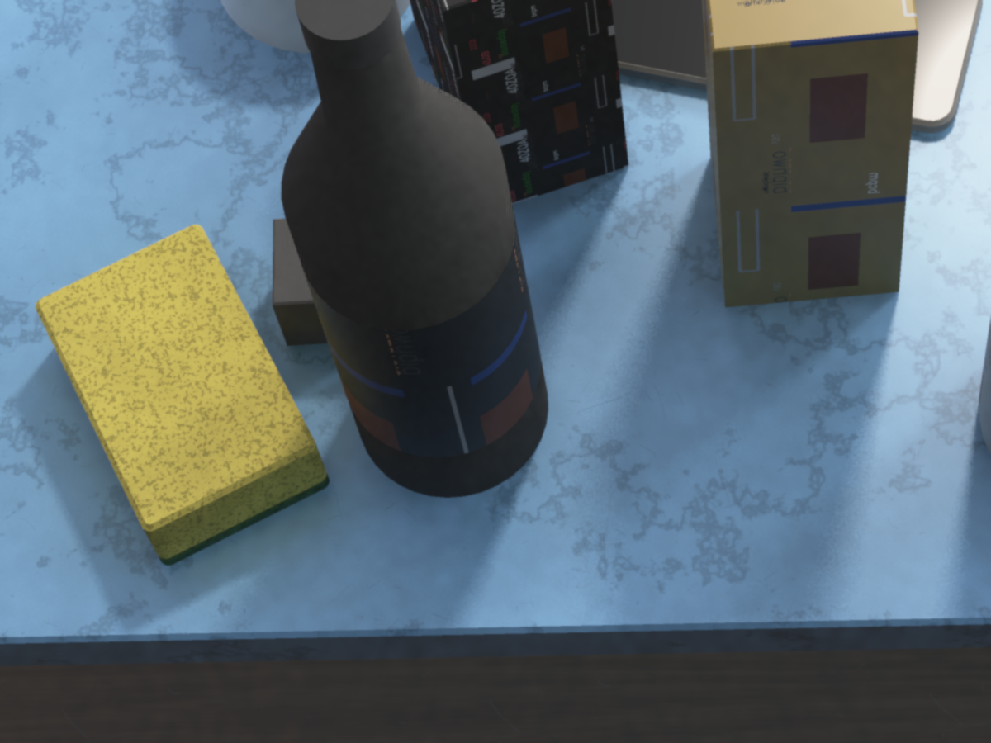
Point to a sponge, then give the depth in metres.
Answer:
(182, 395), 1.095 metres

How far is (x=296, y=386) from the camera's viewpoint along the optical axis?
44.71 inches

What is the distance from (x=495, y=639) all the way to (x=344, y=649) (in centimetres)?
6.0

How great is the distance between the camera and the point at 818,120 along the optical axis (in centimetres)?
100.2

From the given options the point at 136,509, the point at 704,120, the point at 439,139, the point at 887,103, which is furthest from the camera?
the point at 704,120

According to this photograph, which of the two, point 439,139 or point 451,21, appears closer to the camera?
point 439,139

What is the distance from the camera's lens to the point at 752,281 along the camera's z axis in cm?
111.3

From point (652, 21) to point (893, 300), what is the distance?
0.159 meters

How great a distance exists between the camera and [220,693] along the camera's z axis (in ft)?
6.012

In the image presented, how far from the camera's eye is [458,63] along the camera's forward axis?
105.5cm

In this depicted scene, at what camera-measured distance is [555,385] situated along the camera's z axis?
3.691 ft

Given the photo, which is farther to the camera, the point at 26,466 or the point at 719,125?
the point at 26,466

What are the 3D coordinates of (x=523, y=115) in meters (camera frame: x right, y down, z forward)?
(0.011, -0.099, 1.101)

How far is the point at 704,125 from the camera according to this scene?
1168 millimetres

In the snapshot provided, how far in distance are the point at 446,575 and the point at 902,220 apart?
220mm

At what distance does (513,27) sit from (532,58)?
0.082ft

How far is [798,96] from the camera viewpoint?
0.986 meters

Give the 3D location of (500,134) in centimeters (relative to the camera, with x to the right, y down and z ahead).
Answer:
(0.2, -9.2, 110.9)
